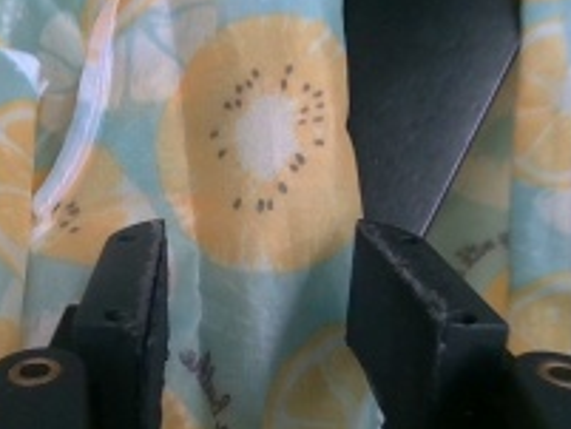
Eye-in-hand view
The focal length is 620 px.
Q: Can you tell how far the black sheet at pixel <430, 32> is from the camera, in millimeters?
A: about 153 millimeters
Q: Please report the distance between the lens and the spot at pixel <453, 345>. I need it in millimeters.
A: about 72 millimeters
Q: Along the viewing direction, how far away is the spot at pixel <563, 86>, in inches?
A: about 5.8 inches
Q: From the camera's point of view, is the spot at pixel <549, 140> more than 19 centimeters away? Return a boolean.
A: false
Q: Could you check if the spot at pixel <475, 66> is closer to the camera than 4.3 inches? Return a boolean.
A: false
